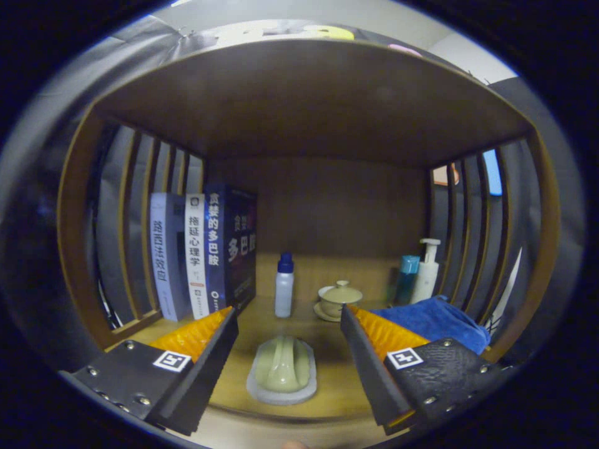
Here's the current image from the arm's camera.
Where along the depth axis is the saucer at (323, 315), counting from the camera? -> 33.5 cm.
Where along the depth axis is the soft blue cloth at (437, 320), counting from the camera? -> 22.0 cm.
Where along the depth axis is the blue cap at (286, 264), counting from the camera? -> 34.7 cm.
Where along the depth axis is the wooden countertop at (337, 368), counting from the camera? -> 19.9 cm.
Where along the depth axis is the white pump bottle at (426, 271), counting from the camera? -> 33.1 cm.
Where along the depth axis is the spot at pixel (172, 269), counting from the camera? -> 27.4 cm.
